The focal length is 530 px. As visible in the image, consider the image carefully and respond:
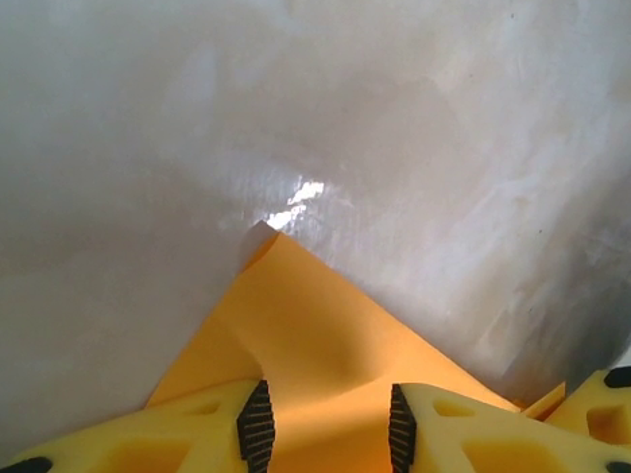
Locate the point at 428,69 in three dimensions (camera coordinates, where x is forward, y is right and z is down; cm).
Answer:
(9.1, 2.0, -2.9)

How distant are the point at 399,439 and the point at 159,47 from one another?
69mm

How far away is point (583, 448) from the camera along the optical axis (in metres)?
0.067

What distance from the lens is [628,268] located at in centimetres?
17.3

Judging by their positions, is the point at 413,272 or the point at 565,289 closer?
the point at 413,272

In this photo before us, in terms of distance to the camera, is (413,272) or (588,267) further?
(588,267)

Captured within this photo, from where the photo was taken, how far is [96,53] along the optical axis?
0.060 meters

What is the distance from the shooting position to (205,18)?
66mm

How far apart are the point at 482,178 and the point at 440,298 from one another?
0.089ft

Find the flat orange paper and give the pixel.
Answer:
[305,317]

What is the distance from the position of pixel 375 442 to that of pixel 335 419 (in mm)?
16

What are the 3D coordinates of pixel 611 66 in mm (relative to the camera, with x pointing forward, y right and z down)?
(125, 72, -41)

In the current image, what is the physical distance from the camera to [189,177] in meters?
0.072

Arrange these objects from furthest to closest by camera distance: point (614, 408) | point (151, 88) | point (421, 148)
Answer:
1. point (614, 408)
2. point (421, 148)
3. point (151, 88)

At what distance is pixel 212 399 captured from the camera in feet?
0.271

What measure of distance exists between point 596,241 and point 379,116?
0.321 ft

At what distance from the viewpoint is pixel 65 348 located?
70 millimetres

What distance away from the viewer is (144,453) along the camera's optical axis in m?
0.072
